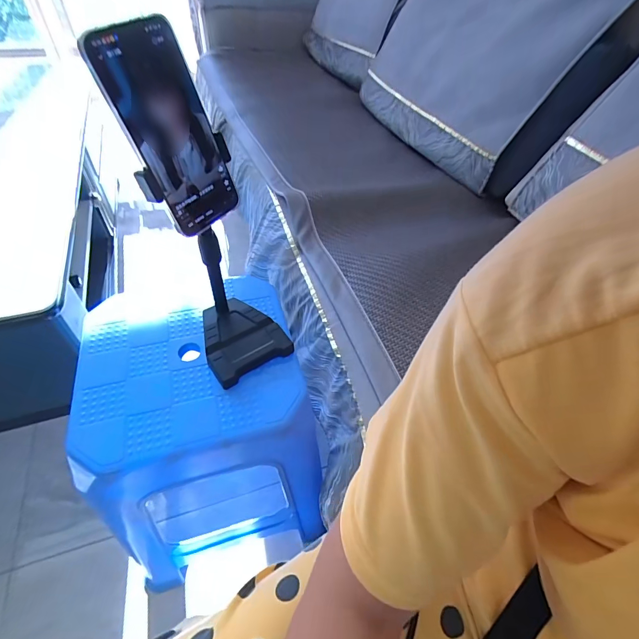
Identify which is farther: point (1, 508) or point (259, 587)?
point (1, 508)

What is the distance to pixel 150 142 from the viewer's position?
0.292 meters

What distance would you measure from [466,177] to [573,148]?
225 millimetres

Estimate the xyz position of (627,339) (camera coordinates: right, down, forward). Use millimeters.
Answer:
(105, 7, 124)

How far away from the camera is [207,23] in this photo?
151.0cm

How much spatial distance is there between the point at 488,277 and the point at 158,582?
79.5 centimetres

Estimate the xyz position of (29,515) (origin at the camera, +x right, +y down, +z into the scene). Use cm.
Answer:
(-58.4, 39.5, 72.8)

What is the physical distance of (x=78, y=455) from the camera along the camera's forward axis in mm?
389

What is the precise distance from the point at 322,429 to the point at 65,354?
0.464m

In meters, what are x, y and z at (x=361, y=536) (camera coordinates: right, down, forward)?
(0.026, 0.135, 0.225)

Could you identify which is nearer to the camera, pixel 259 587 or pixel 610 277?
pixel 610 277

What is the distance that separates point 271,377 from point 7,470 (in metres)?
0.709

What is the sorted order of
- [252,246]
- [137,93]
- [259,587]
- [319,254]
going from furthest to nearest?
[252,246], [319,254], [259,587], [137,93]

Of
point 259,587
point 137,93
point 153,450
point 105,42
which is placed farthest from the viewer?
point 153,450

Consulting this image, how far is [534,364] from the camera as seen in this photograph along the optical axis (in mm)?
144

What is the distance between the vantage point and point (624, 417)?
130mm

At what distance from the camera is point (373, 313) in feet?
1.873

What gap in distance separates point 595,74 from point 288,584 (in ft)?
3.076

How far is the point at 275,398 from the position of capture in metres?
0.456

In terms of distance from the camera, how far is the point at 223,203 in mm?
359

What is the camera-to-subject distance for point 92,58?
0.247m

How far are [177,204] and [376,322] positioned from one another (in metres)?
0.339

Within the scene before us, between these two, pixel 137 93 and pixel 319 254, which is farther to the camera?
pixel 319 254
